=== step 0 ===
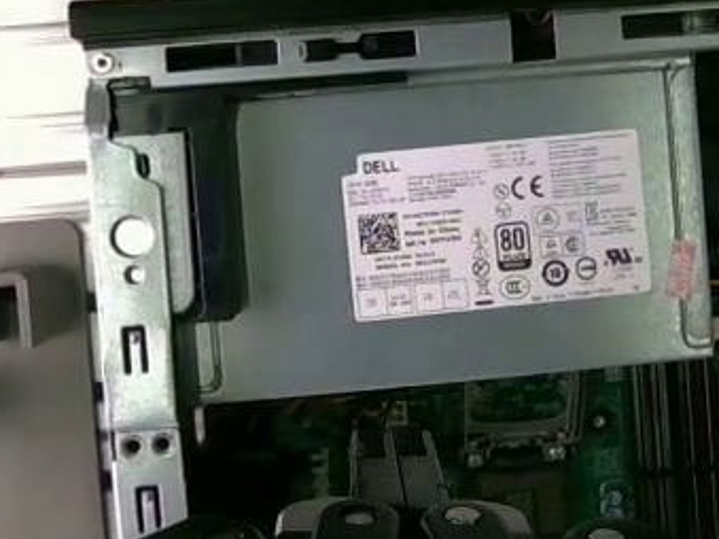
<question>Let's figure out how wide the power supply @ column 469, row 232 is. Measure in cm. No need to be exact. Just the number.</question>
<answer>8</answer>
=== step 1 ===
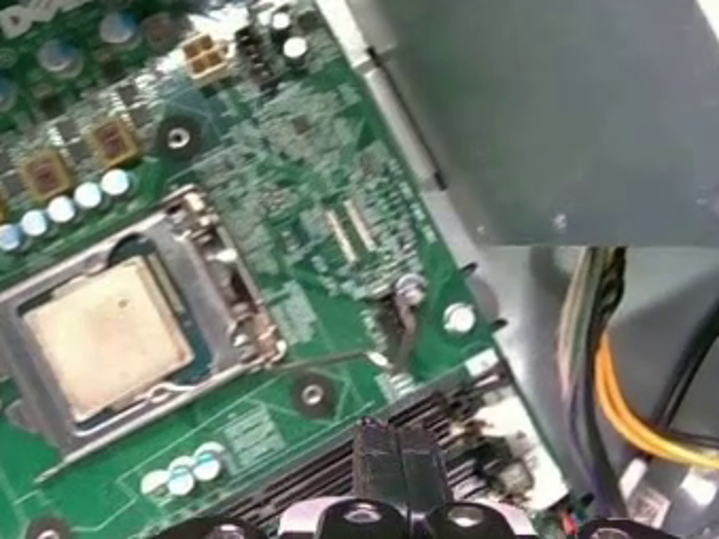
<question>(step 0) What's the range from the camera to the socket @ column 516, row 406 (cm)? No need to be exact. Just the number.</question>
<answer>36</answer>
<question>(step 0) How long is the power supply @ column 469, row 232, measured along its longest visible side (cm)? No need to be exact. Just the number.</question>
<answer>12</answer>
